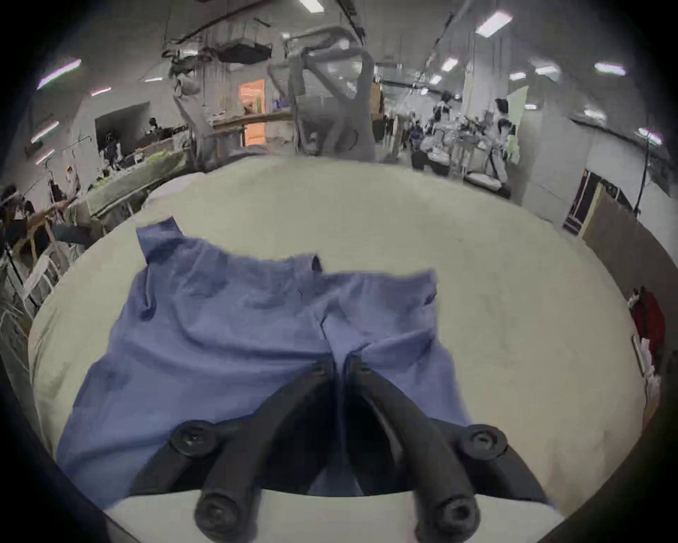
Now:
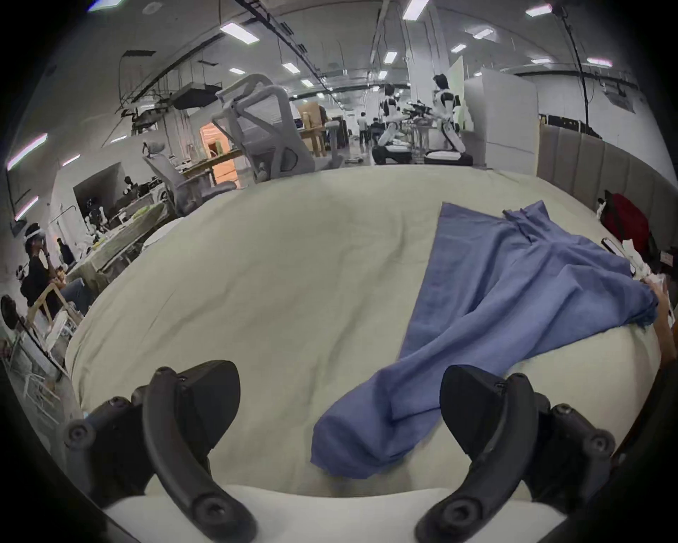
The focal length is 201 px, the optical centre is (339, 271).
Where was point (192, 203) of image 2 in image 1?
[216, 160]
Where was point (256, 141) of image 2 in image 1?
[315, 106]
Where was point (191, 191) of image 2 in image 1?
[217, 146]
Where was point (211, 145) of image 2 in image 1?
[246, 106]
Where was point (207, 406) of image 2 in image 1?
on the gripper
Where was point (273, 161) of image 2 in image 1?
[329, 135]
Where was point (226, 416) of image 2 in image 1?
on the gripper
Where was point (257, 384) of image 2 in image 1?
out of view
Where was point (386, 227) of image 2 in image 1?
[517, 293]
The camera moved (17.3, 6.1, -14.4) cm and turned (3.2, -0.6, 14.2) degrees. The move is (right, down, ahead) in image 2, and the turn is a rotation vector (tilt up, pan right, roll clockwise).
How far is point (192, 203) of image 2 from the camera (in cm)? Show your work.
Same point in image 1: (216, 160)
Lens distortion: too large to triangulate
Depth by eye ≈ 122.0 cm
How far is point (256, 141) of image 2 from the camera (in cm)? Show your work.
Same point in image 1: (315, 106)
Lens distortion: too large to triangulate
Depth by eye ≈ 83.8 cm
